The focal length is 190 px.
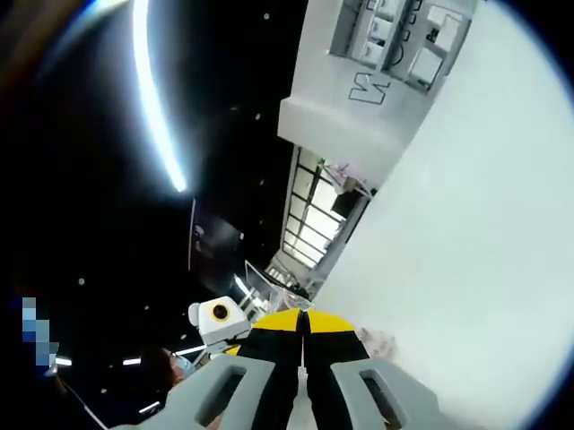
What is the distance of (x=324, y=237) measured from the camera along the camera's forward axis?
17.274ft

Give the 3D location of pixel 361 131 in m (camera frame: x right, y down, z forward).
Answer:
(0.872, -1.279, 2.303)

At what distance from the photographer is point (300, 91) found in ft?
7.672

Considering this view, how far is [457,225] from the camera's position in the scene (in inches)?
5.75

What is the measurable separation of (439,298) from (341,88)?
2772 millimetres

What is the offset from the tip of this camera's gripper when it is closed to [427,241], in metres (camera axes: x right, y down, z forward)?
(0.152, -0.033, 0.074)

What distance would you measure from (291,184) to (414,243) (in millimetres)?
4442

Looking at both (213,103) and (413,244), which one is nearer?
(413,244)

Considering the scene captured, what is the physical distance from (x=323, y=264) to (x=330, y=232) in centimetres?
184.8

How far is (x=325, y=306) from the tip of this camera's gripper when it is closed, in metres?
0.460

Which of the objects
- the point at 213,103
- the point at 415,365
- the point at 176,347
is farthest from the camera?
the point at 176,347

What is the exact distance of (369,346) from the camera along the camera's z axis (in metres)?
0.174

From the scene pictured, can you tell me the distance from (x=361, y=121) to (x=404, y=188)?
2.243 metres

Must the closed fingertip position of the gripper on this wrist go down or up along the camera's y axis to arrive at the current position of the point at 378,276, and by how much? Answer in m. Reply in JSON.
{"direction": "down", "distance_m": 0.037}

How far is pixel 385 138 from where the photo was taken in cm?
219.7

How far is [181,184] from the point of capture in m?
1.822

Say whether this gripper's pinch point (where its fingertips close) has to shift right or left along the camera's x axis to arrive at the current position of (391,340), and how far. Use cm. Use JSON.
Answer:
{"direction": "right", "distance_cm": 7.9}

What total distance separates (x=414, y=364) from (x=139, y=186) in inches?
98.39

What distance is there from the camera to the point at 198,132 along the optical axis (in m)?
1.894

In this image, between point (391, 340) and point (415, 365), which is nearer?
point (415, 365)

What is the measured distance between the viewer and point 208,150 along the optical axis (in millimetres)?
2198

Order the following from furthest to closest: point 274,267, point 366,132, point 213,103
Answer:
point 274,267, point 366,132, point 213,103

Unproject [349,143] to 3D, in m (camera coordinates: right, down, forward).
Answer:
(0.724, -1.146, 2.486)

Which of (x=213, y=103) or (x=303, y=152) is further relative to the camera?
(x=303, y=152)

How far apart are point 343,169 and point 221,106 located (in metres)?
1.936

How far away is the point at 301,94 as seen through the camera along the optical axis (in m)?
2.349

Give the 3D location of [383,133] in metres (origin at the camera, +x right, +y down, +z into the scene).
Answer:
(1.141, -1.224, 2.172)
